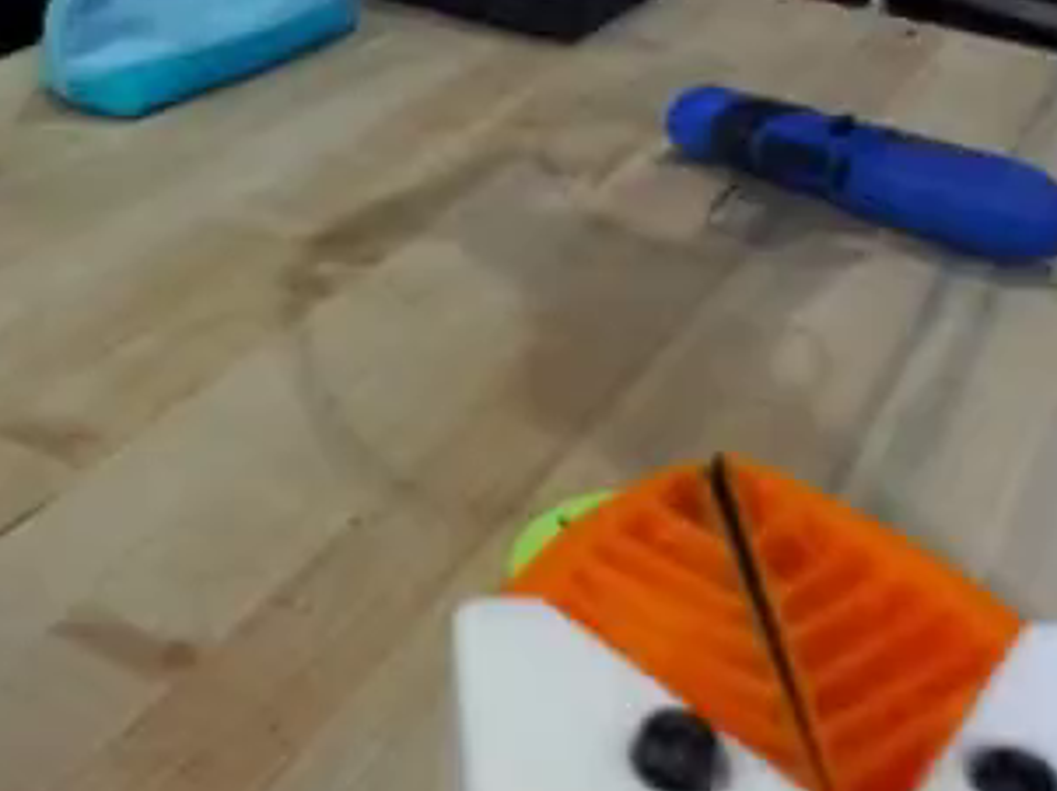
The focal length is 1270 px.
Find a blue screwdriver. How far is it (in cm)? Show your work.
Pixel: (967, 197)
Endpoints: (881, 221), (906, 134)
Size in pixels = sqrt((906 - 881)^2 + (221 - 134)^2) = 91 px
Physical size: about 4.3 cm
Depth = focal length * physical size / size in pixels = 1270 * 4.3 / 91 = 60.0 cm
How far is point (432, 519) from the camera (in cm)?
44.2
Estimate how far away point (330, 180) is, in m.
0.65
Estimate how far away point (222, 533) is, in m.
0.43
